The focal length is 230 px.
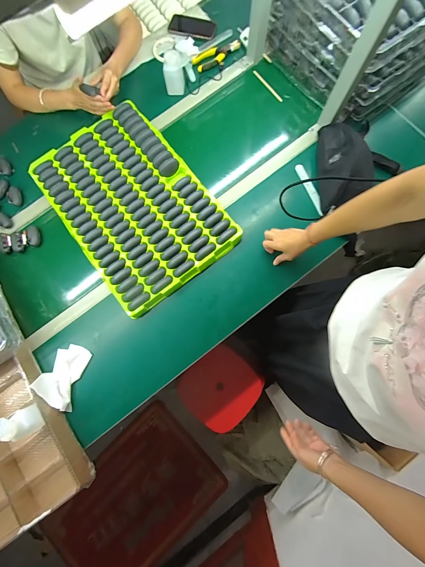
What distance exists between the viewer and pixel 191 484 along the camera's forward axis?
1.275 metres

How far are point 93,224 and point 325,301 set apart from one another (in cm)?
66.4

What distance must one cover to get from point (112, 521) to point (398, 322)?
1688 millimetres

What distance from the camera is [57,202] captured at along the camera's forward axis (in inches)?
27.31

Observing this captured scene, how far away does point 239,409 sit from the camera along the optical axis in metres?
0.883

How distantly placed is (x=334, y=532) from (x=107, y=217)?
1.333 meters

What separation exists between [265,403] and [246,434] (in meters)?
0.163

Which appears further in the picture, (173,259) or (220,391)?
(220,391)

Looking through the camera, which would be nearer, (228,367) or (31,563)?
(228,367)

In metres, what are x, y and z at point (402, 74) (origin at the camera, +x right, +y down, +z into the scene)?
(0.522, -0.574, 0.643)

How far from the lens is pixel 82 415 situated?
608 mm

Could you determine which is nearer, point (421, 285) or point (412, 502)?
point (421, 285)

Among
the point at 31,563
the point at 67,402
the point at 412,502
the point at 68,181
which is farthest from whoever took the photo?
the point at 31,563

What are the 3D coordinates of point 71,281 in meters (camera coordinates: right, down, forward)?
(-0.507, -0.007, 0.839)

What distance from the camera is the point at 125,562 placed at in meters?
1.217

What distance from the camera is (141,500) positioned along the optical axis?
1.266 meters

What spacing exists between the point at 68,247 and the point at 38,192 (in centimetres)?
19.0

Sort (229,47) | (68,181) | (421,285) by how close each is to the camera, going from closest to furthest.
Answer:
(421,285) < (68,181) < (229,47)

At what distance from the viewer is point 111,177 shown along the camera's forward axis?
0.710 metres

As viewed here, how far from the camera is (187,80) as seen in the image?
2.549 ft

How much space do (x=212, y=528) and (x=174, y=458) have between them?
1.162 ft

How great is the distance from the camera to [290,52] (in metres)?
0.735

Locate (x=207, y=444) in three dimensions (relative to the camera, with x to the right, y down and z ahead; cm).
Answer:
(-2.4, 83.3, 120.8)
